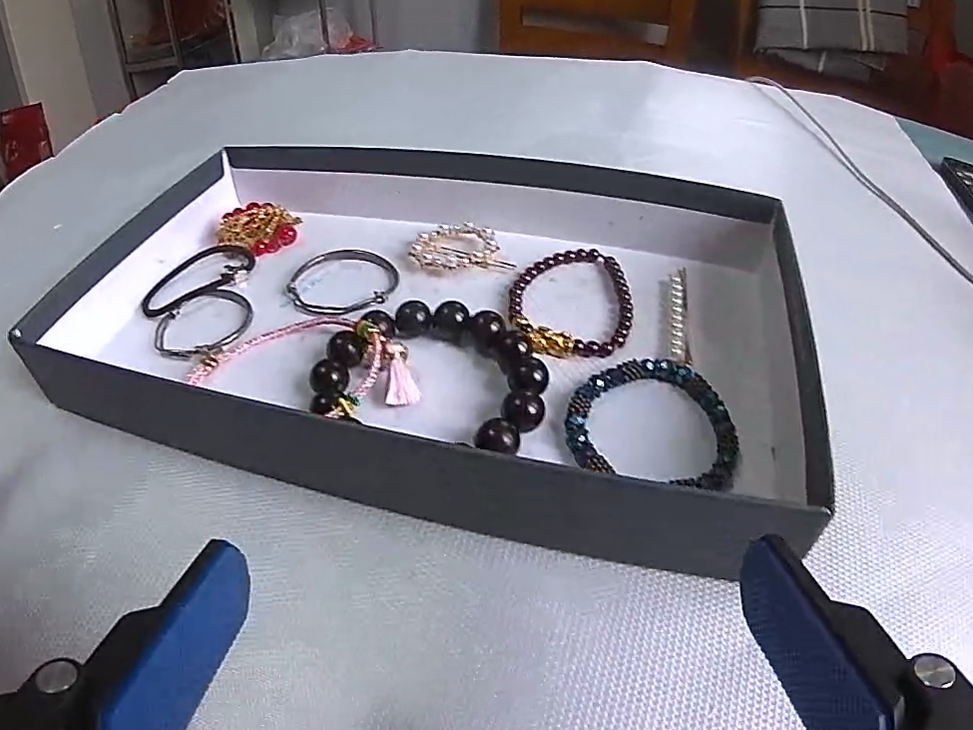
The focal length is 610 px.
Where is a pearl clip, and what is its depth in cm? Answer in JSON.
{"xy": [455, 248], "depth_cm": 28.8}
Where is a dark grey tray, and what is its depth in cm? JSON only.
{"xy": [435, 487], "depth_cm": 16.7}
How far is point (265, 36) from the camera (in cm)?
127.8
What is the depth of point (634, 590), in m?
0.165
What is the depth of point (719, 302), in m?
0.254
